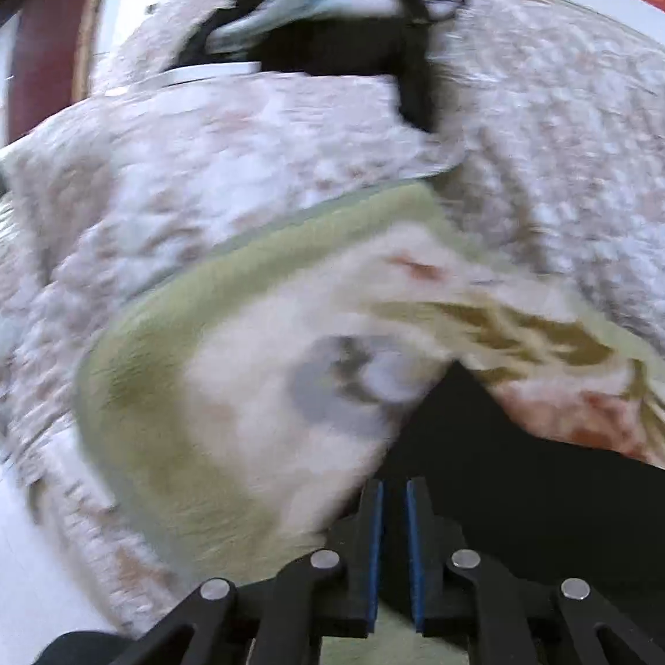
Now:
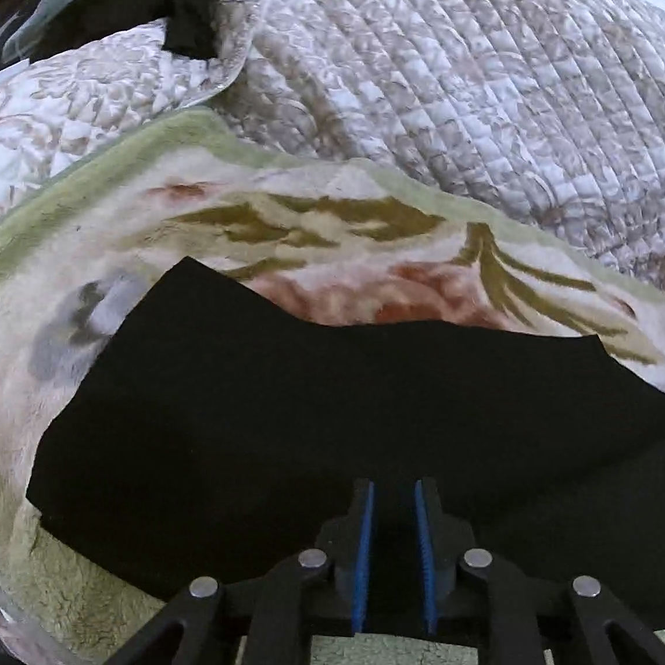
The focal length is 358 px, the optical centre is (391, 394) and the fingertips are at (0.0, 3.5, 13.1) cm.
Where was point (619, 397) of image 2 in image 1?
out of view
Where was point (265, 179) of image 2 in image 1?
[495, 286]
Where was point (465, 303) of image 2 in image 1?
[630, 437]
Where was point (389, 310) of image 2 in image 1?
[580, 433]
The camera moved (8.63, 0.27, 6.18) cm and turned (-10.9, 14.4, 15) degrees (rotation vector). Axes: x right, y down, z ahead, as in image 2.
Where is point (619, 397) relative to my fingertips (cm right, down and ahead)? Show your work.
In image 1: out of view, so can't triangulate
Depth ≈ 23.7 cm
Right of the camera ≈ 17.7 cm
Down from the camera ≈ 0.2 cm
Offset = (right, down, depth) − fingertips = (17.7, 0.2, 23.7) − (0.0, 3.5, 13.1) = (17.7, -3.3, 10.6) cm
Between the fingers? no
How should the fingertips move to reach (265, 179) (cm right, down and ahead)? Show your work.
In image 1: (495, 286)
Lens distortion: too large to triangulate
Depth ≈ 24.4 cm
Right of the camera ≈ -10.5 cm
Down from the camera ≈ -17.8 cm
Offset = (right, down, depth) − fingertips = (-10.5, -17.8, 24.4) − (0.0, 3.5, 13.1) = (-10.5, -21.3, 11.3) cm
Between the fingers? no
